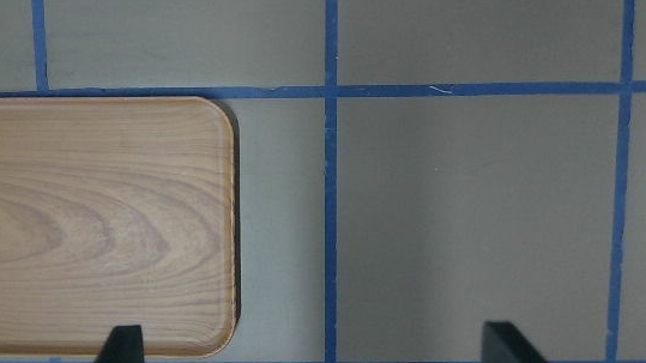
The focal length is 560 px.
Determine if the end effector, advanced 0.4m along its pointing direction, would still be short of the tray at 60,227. no
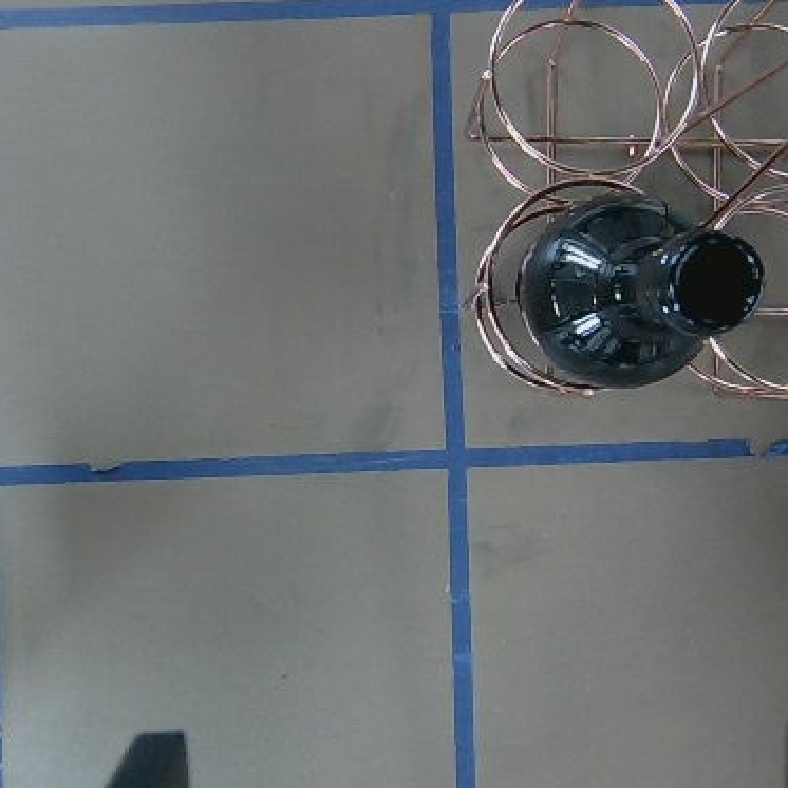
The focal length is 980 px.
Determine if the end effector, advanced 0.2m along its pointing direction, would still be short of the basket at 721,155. yes
